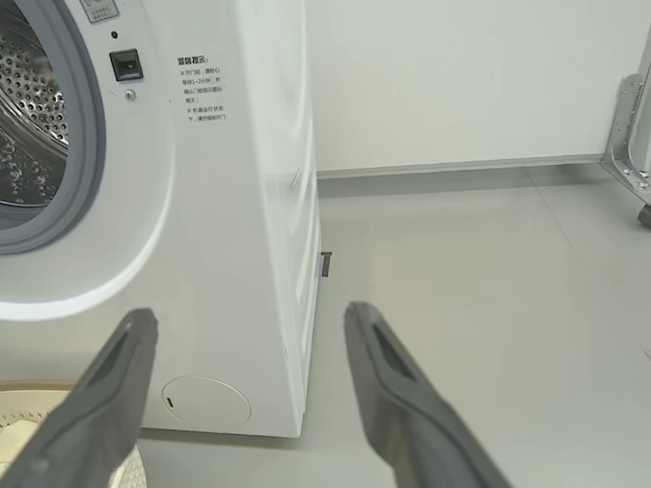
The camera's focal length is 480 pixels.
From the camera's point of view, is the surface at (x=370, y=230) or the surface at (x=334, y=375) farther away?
the surface at (x=370, y=230)
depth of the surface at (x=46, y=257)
0.443 m
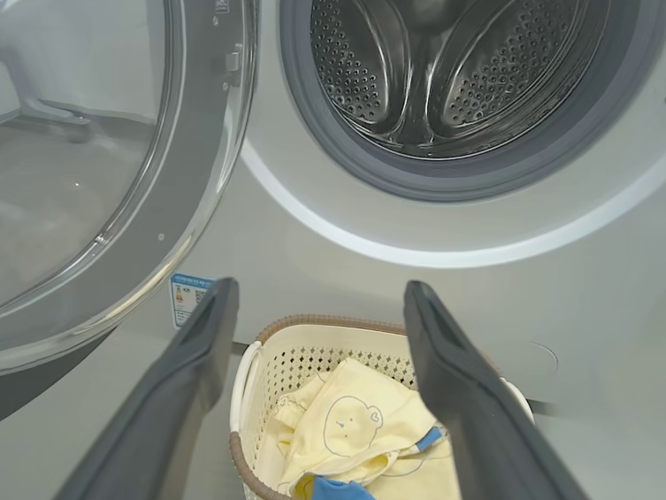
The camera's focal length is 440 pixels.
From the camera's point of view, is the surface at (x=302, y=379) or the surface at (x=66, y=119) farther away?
the surface at (x=302, y=379)
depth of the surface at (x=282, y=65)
0.393 m
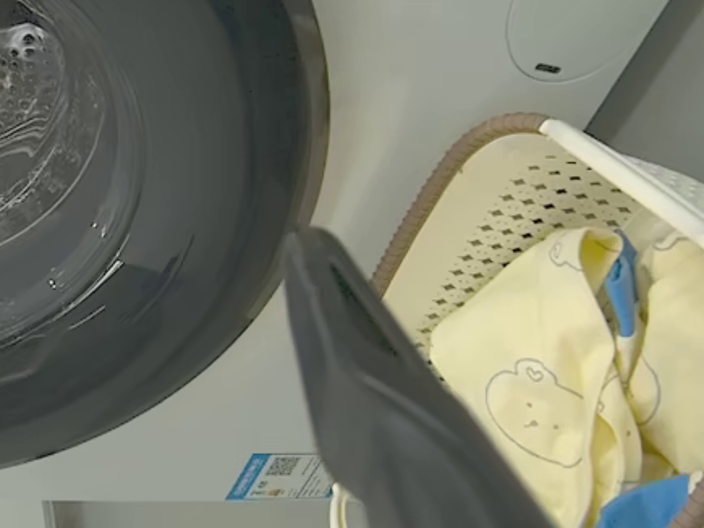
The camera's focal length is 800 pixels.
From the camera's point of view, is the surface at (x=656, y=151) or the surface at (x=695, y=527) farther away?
the surface at (x=656, y=151)
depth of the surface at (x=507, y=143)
0.477 m
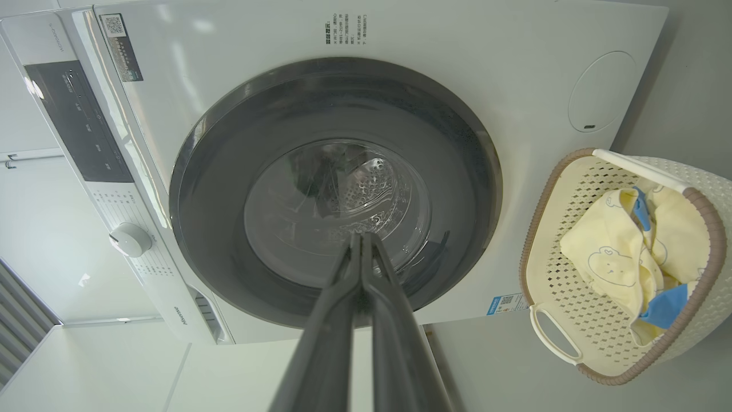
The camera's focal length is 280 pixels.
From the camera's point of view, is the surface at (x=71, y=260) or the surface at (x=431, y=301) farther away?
the surface at (x=71, y=260)
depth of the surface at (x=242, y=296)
0.458 m
